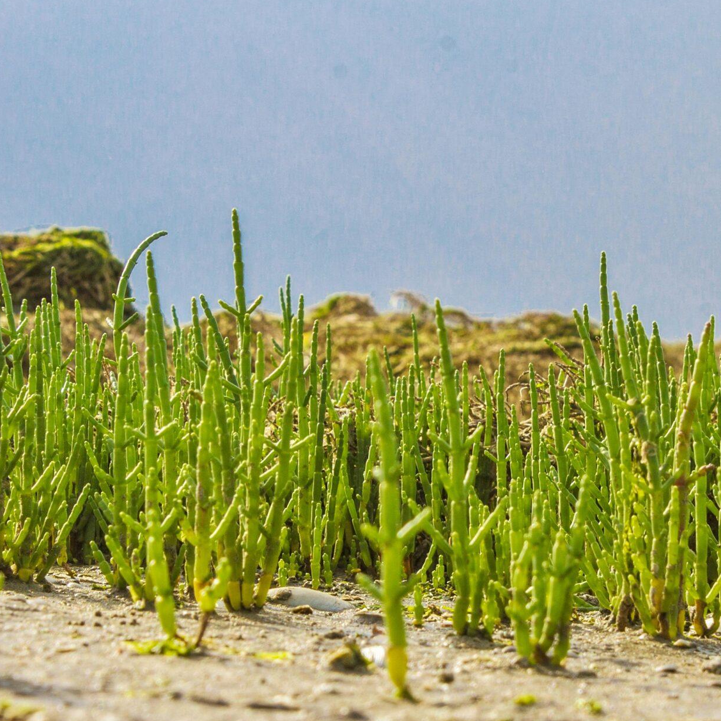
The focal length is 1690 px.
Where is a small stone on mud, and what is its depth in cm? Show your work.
Location: (309, 599)
Endpoints: (270, 592), (353, 607)
Size in pixels = √((353 - 270)² + (607 - 592)²) = 84 px
True size ≈ 4.4 cm
Depth = focal length · true size / size in pixels = 1690 · 4.4 / 84 = 88.5 cm
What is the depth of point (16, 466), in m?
0.855
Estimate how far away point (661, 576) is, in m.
0.800
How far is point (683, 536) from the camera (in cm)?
80.2
